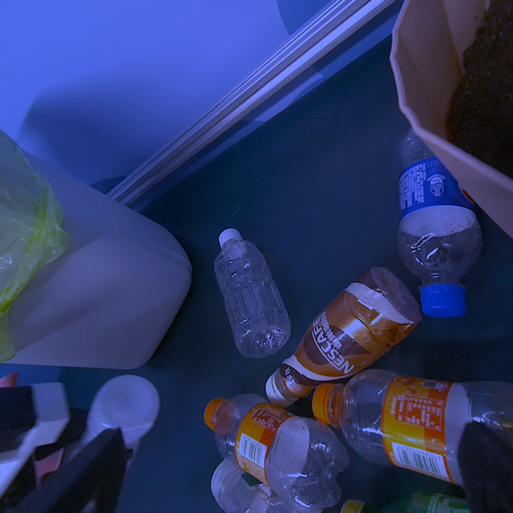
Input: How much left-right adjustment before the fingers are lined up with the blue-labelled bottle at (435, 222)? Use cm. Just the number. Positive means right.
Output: 12
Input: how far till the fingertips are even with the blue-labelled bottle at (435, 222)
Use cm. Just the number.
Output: 18
